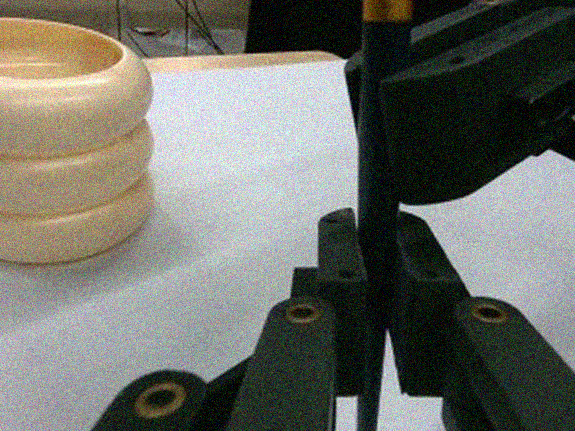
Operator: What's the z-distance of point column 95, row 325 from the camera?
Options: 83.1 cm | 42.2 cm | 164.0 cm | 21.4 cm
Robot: 21.4 cm
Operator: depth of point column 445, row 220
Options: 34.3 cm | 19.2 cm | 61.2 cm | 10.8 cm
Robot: 34.3 cm
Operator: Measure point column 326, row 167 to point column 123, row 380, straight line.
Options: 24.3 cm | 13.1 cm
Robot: 24.3 cm
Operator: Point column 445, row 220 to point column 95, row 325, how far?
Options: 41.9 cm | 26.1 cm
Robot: 26.1 cm
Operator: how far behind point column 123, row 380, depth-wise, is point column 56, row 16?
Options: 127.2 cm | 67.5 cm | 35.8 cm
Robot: 127.2 cm
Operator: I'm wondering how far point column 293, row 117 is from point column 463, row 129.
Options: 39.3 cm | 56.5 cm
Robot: 39.3 cm
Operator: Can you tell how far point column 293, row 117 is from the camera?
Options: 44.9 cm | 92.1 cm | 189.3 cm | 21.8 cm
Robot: 44.9 cm
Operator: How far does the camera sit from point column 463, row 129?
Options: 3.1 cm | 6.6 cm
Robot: 6.6 cm
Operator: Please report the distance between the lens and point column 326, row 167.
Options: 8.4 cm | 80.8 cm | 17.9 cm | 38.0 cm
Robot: 38.0 cm
